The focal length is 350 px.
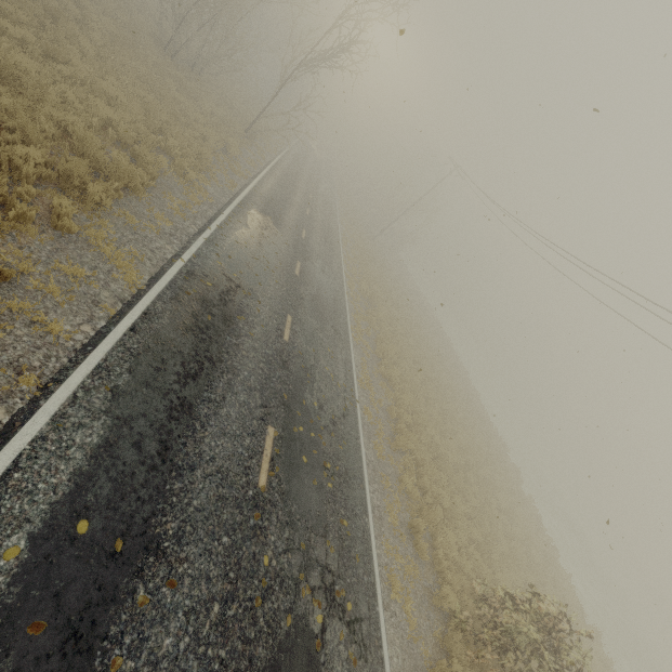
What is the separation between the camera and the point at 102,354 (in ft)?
19.3

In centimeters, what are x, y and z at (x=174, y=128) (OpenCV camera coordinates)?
(-629, -812, 1357)

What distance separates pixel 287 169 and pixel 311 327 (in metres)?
19.6

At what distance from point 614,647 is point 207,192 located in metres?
33.7

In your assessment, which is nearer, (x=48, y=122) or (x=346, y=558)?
(x=346, y=558)

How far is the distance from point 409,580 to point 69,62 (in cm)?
1831

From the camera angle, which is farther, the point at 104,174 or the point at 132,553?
the point at 104,174

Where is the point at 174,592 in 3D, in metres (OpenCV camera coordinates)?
(-2.10, 3.35, 4.54)

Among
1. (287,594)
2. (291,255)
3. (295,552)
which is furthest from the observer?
(291,255)

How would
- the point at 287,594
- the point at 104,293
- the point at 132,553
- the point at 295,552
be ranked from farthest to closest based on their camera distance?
the point at 104,293 > the point at 295,552 > the point at 287,594 > the point at 132,553

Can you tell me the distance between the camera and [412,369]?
2129 cm

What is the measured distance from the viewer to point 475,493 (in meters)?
15.9

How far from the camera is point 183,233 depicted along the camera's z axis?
10.4m

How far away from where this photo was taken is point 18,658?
330 centimetres

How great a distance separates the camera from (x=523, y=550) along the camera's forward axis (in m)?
16.9

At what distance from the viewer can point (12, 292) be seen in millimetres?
5519

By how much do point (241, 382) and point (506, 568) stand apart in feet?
43.7

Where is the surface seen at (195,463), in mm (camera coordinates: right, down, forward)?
(-2380, 2157, 5881)

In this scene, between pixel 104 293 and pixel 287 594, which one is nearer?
pixel 287 594
